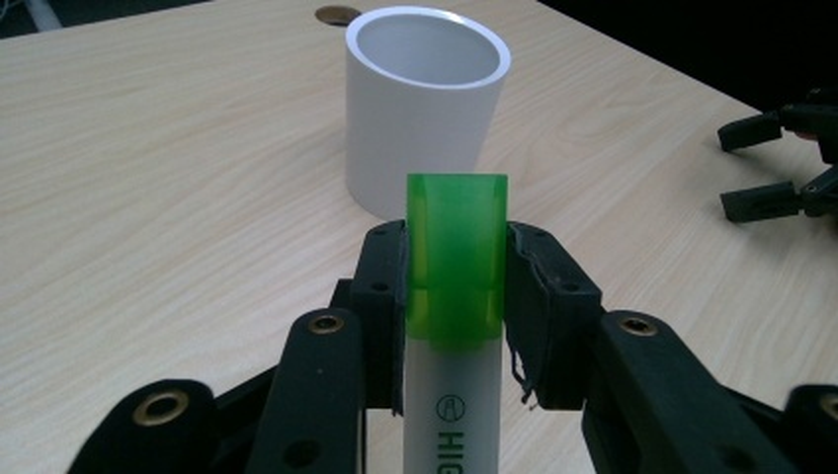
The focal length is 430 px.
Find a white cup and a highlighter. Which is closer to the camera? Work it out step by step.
White cup: at (429, 62), depth ≈ 26.5 cm
Highlighter: at (455, 202), depth ≈ 9.2 cm
Depths: 9.2 < 26.5
Closer: highlighter
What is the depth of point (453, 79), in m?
0.265
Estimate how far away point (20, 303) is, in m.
0.200
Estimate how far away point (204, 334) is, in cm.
20.3
